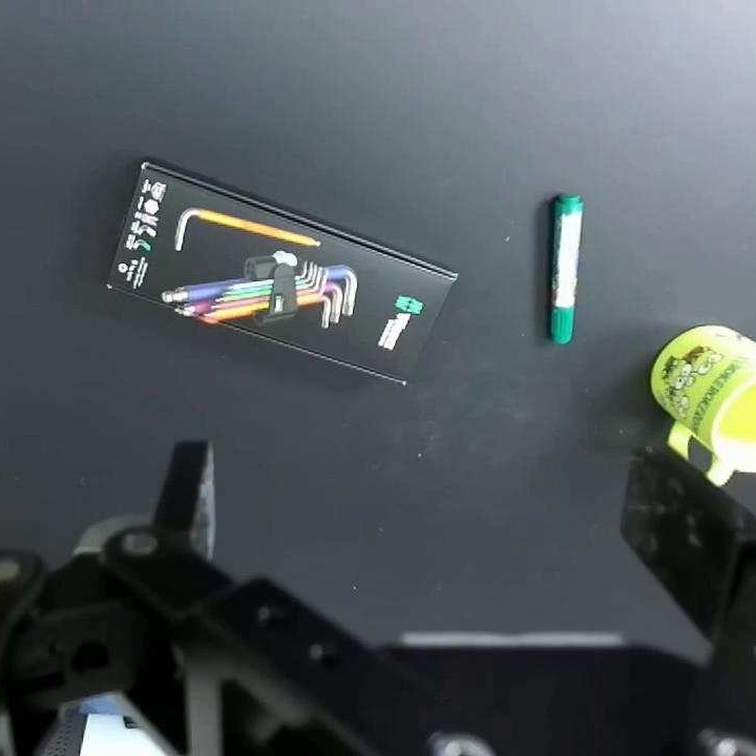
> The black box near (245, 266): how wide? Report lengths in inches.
Roughly 3.7 inches.
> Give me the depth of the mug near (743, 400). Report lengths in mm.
The depth is 608 millimeters.
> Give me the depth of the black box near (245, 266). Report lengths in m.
The depth is 0.562 meters.
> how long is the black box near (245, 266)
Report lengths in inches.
It's about 9.5 inches long.
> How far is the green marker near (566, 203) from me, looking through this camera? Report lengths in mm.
Depth: 576 millimeters.
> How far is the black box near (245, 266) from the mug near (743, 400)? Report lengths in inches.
They're about 16.0 inches apart.
